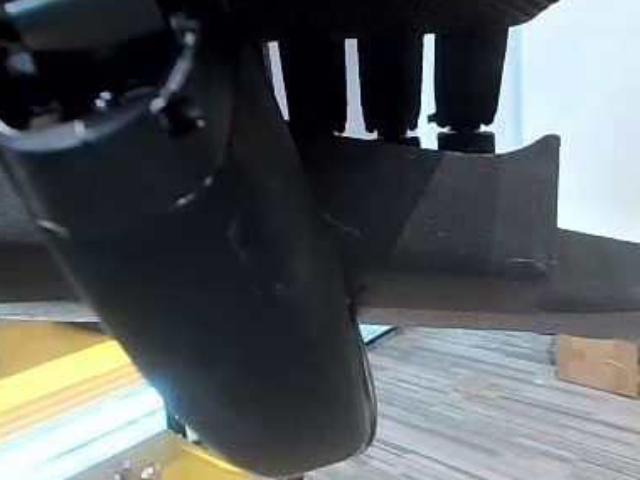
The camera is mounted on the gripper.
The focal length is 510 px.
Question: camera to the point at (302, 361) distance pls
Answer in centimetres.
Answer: Approx. 8.1 centimetres

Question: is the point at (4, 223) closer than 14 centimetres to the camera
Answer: Yep

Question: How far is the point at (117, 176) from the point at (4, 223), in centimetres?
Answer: Approx. 3.0 centimetres

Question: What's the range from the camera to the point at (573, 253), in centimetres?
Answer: Approx. 9.5 centimetres

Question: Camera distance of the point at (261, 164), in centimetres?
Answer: Approx. 7.0 centimetres

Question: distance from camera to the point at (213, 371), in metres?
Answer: Approx. 0.080 metres

